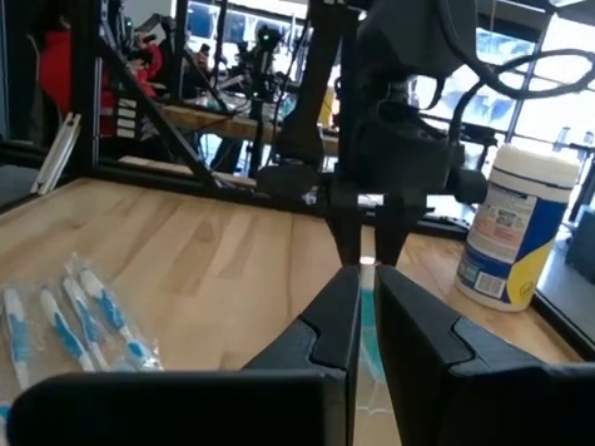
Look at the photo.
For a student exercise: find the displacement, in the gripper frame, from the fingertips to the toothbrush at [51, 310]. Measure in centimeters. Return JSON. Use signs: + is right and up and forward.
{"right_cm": -25.7, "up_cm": -14.3, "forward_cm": 20.6}
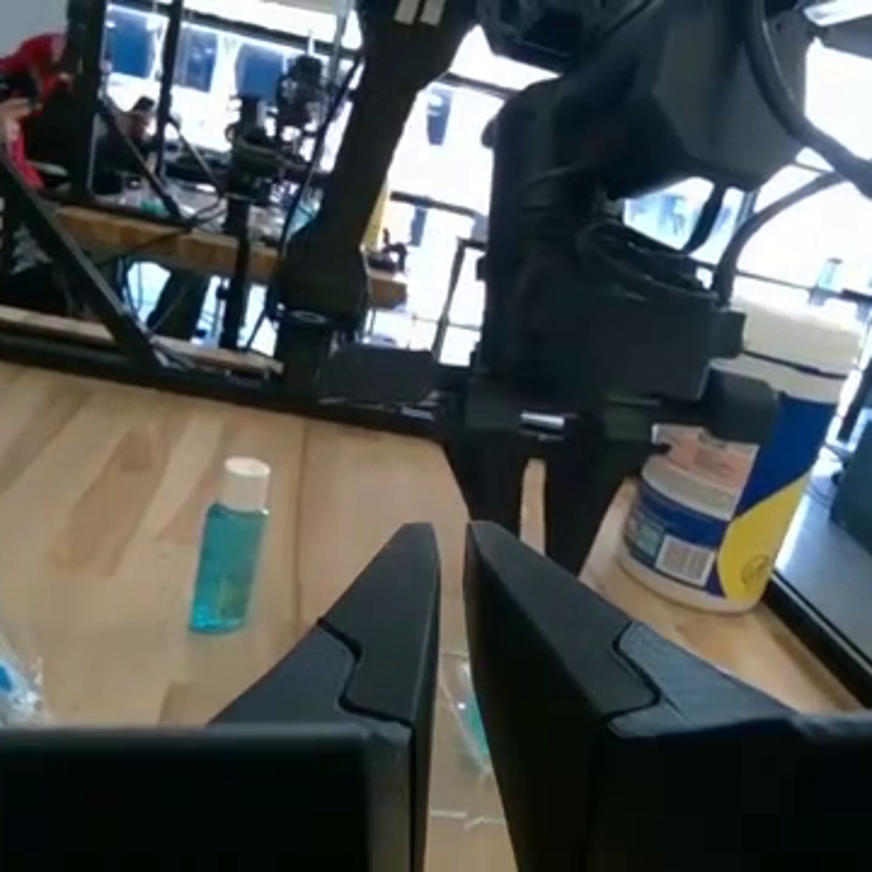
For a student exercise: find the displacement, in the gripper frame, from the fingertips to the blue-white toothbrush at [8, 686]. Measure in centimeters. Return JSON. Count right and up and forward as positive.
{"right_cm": -16.7, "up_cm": -15.7, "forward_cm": 17.1}
